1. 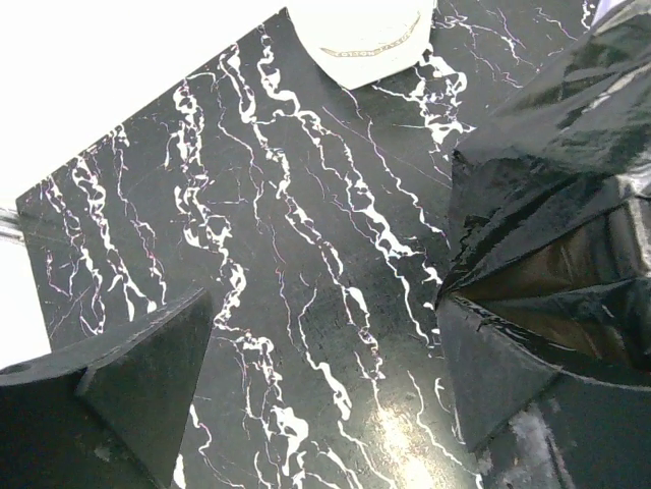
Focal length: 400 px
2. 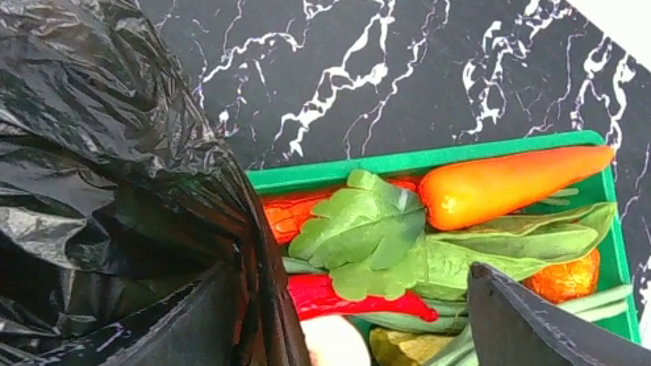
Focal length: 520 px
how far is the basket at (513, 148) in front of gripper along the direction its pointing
Around 0.204 metres

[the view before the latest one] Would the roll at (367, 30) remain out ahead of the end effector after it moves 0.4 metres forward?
No

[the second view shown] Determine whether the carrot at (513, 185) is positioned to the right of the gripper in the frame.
Yes

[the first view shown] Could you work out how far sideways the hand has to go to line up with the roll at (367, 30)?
Right by 0.033 metres

